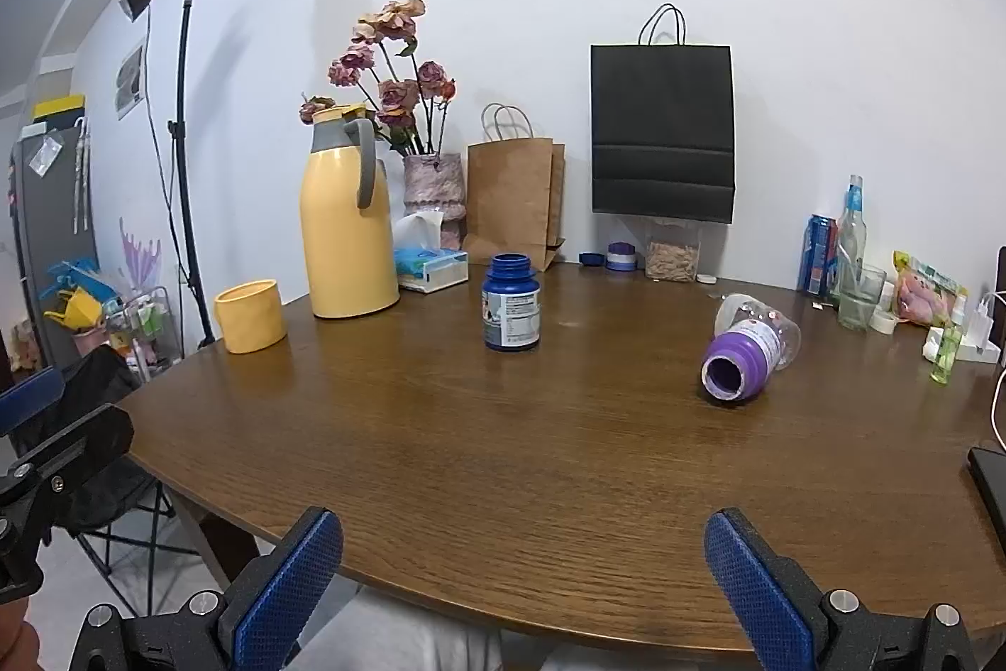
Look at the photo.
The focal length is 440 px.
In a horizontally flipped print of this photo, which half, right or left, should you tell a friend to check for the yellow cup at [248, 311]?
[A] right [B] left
A
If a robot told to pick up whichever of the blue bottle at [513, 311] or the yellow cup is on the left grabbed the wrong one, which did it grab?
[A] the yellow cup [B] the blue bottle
B
